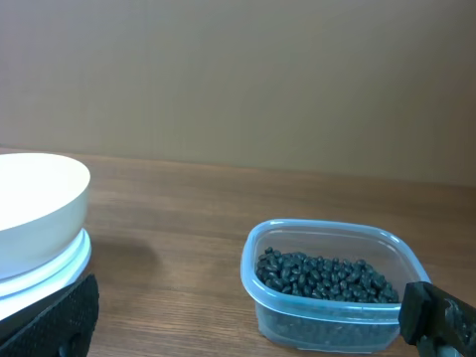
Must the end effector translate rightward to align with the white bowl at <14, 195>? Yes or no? No
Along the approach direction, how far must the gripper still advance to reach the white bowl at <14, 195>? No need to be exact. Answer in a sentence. Looking down the gripper's axis, the fingertips are behind the white bowl at <14, 195> by 10 inches.
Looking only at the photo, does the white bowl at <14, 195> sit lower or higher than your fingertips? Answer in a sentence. The white bowl at <14, 195> is higher in the photo.
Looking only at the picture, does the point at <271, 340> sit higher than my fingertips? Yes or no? No.
